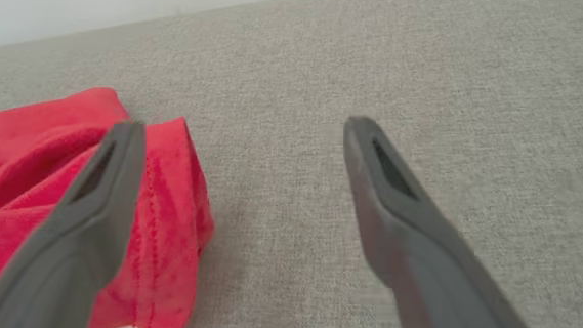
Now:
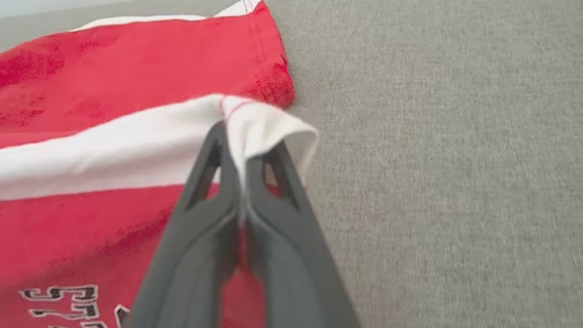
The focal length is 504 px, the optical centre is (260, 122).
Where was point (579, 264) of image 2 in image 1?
out of view
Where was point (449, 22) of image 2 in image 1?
[493, 23]
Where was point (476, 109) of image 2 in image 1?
[555, 113]
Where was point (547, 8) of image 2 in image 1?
out of view
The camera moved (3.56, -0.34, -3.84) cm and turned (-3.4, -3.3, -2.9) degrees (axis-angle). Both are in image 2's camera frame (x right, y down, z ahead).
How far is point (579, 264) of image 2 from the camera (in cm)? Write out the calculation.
Same point in image 1: out of view, so can't triangulate
Estimated depth: about 18.4 cm
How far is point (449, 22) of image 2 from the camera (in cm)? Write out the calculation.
Same point in image 1: (493, 23)
Lens distortion: small
Corrected for the turn = (493, 23) rotated by (3.4, 3.3, 2.9) degrees = (538, 1)
Parallax in x = 538 - 449 = 89 px
Pixels from centre = 538 - 260 = 278 px
Depth = (focal length * move right - pixels from centre * move ahead) / parallax = (504 * 3.56 - 278 * (-3.84)) / 89 = (1794.24 - (-1067.52)) / 89 = 2861.76 / 89 = 32.2 cm
